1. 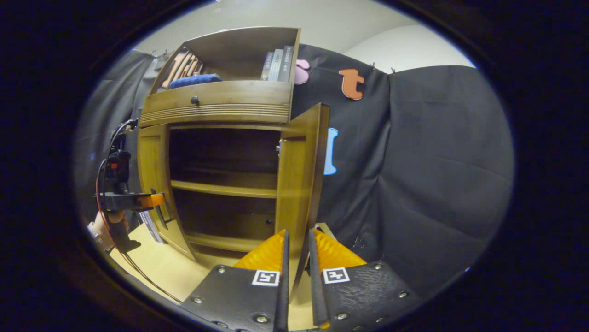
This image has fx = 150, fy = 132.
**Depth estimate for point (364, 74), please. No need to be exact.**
76 cm

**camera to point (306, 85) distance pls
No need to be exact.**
74 cm

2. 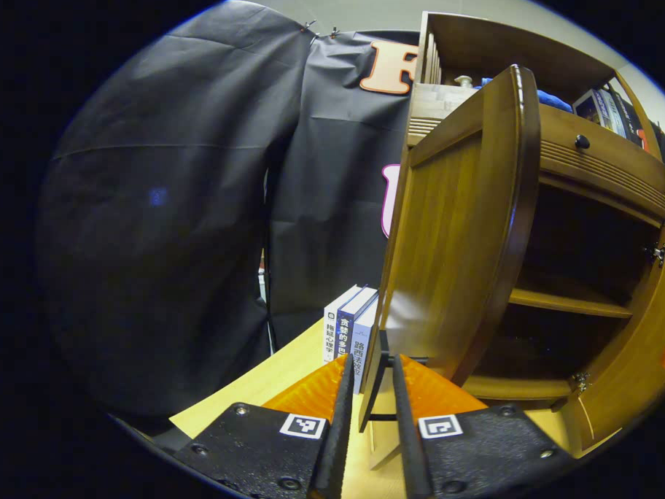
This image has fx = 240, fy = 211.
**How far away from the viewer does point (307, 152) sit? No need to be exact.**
63 cm

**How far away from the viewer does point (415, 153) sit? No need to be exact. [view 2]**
28 cm

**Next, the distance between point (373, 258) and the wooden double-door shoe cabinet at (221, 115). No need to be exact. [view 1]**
134 cm

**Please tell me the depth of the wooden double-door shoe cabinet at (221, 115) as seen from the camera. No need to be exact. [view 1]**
33 cm

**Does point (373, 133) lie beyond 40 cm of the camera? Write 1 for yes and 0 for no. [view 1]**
1

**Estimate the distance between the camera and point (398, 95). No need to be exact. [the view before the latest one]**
70 cm

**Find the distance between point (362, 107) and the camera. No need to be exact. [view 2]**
61 cm

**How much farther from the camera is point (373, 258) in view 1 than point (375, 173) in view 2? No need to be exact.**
17 cm

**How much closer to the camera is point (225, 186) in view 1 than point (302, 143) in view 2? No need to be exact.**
19 cm

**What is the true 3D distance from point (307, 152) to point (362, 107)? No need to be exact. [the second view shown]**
25 cm

